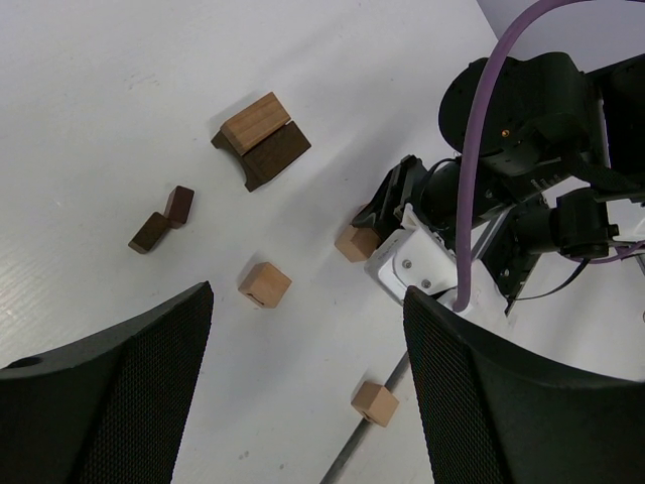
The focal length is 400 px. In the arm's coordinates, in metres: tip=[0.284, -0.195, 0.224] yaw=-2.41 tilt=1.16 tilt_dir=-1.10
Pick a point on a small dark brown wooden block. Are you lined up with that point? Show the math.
Small dark brown wooden block: pixel (179, 201)
Where the gripper would land if lowered vertically: (182, 308)
Gap right in the picture ≈ -0.016 m
Gap up in the picture ≈ 0.083 m
Picture right, in the arm's axes = (cos(yaw), sin(yaw)) = (cos(-2.41), sin(-2.41)) = (-0.744, -0.668)
Picture up, in the arm's axes = (-sin(yaw), cos(yaw)) = (0.668, -0.744)
Move = gap right · picture right + gap up · picture up = -0.016 · (-0.744, -0.668) + 0.083 · (0.668, -0.744) = (0.067, -0.051) m
Goal = tip + move = (0.284, -0.195) + (0.067, -0.051) = (0.351, -0.246) m
Distance to move = √(0.067² + (-0.051)²) = 0.084 m
Lined up (within 0.02 m)? 0.084 ≥ 0.02, so no
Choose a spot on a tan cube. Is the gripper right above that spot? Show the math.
Tan cube: pixel (265, 284)
Where the gripper would land if lowered vertically: (182, 308)
Gap right in the picture ≈ 0.063 m
Gap up in the picture ≈ 0.022 m
Picture right, in the arm's axes = (cos(yaw), sin(yaw)) = (cos(-2.41), sin(-2.41)) = (-0.744, -0.668)
Picture up, in the arm's axes = (-sin(yaw), cos(yaw)) = (0.668, -0.744)
Move = gap right · picture right + gap up · picture up = 0.063 · (-0.744, -0.668) + 0.022 · (0.668, -0.744) = (-0.032, -0.058) m
Goal = tip + move = (0.284, -0.195) + (-0.032, -0.058) = (0.252, -0.253) m
Distance to move = √((-0.032)² + (-0.058)²) = 0.066 m
Lined up (within 0.02 m)? 0.066 ≥ 0.02, so no
